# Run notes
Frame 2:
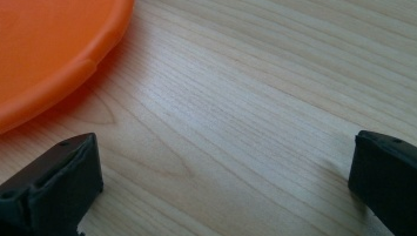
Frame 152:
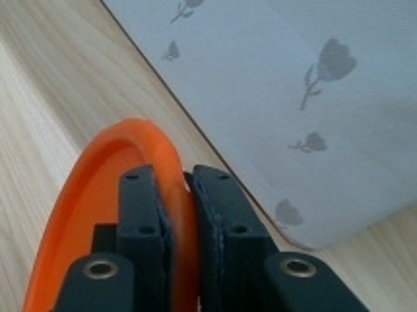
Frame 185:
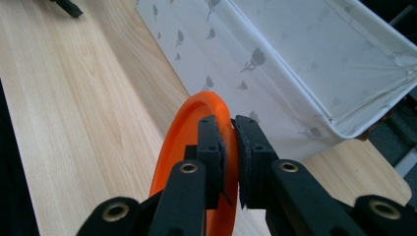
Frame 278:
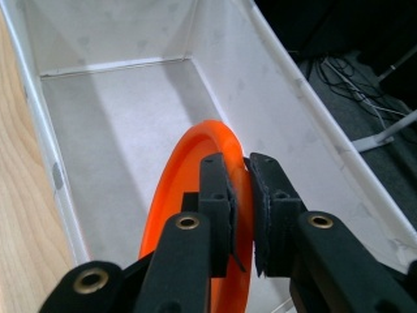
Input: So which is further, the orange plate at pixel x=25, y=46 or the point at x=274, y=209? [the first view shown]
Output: orange plate at pixel x=25, y=46
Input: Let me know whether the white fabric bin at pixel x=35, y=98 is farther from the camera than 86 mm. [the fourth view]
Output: yes
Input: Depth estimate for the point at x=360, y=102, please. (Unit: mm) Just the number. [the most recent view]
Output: 1688
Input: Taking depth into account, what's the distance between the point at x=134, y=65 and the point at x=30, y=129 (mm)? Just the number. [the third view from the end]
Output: 96
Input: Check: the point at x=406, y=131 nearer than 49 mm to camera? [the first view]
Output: no
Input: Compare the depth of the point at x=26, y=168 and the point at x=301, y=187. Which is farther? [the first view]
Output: point at x=301, y=187
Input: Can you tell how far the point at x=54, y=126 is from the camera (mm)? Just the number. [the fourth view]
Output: 403
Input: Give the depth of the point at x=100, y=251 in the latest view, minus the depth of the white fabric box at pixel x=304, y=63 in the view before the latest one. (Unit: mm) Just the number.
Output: -134
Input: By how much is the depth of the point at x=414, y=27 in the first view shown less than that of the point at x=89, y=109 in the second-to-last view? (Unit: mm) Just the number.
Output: 206
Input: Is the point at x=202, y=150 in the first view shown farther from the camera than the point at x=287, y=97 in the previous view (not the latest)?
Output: no
